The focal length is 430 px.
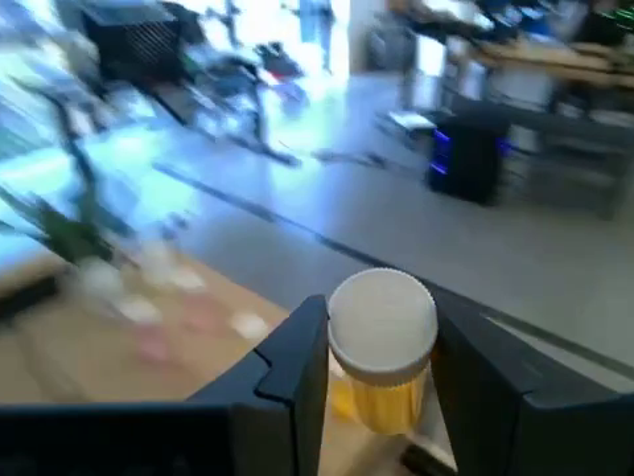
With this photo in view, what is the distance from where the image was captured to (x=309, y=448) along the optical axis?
0.08 m

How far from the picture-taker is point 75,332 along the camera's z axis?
0.47 metres

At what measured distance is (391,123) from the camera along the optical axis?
13.397 ft

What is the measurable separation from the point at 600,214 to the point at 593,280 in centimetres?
81.1

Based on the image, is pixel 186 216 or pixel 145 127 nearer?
pixel 186 216

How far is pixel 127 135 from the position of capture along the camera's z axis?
3.91 meters

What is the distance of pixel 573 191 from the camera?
2965 millimetres

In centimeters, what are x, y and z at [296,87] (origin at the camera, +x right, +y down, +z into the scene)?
(-21.7, -165.1, 473.4)

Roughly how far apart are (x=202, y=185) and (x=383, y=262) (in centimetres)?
150.9

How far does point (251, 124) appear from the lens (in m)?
4.06

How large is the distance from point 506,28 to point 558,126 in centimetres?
92.0

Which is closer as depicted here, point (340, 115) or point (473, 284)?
point (473, 284)

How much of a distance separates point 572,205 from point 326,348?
10.573 ft

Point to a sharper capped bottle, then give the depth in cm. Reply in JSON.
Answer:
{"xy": [381, 348], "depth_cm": 9.0}

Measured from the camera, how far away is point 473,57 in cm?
292.5

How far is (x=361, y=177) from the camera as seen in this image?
3.17 metres

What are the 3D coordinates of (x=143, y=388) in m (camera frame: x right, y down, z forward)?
(-0.162, 0.141, 0.408)

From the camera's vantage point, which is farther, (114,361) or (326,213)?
(326,213)
